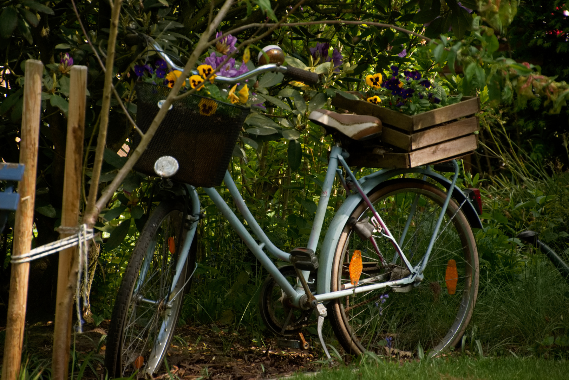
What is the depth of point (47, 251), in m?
6.520
